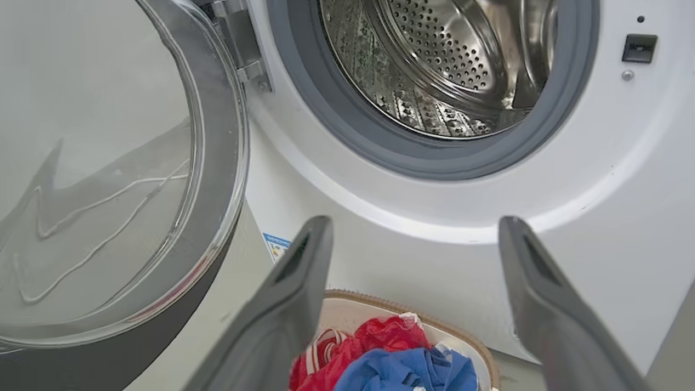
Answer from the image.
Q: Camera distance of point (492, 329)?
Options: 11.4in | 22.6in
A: 22.6in
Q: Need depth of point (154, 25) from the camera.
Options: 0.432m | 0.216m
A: 0.432m
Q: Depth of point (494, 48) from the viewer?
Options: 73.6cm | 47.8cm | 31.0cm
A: 73.6cm
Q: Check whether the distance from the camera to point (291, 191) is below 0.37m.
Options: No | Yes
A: No
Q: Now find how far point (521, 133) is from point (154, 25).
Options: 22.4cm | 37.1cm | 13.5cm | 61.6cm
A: 37.1cm
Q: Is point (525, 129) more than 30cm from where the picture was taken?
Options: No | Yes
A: Yes
